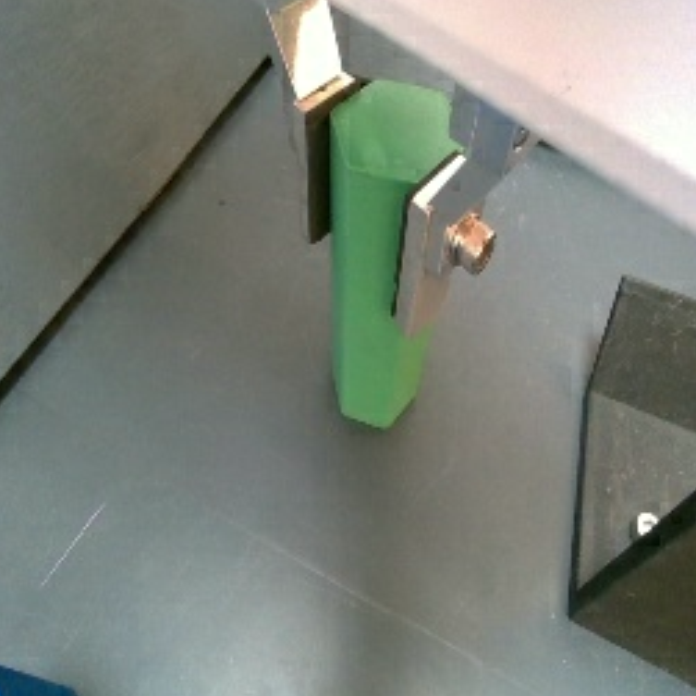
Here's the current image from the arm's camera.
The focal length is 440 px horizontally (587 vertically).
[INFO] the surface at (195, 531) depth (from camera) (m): 0.17
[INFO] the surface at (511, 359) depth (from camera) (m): 0.21
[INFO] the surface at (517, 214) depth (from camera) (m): 0.26
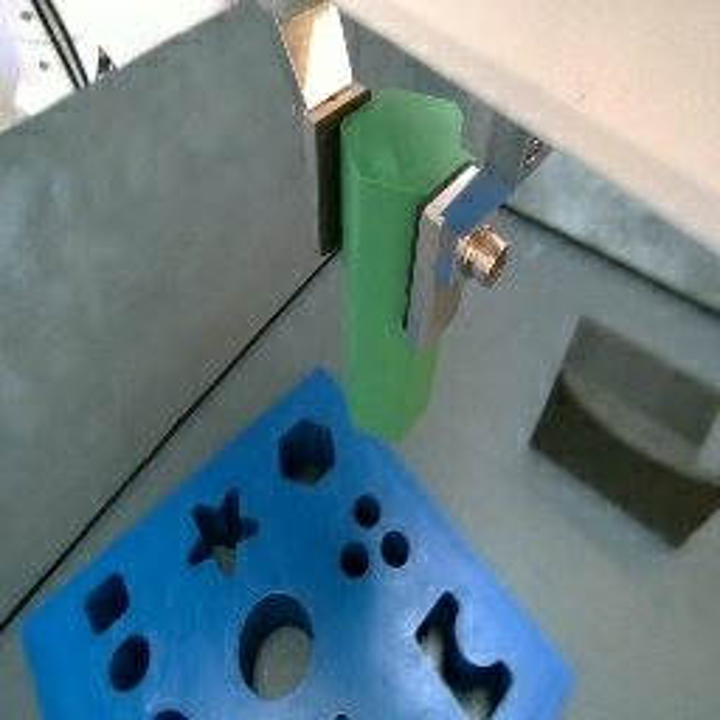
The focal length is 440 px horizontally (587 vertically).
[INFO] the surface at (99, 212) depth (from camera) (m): 0.35
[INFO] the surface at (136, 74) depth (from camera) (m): 0.37
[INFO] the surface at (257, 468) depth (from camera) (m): 0.31
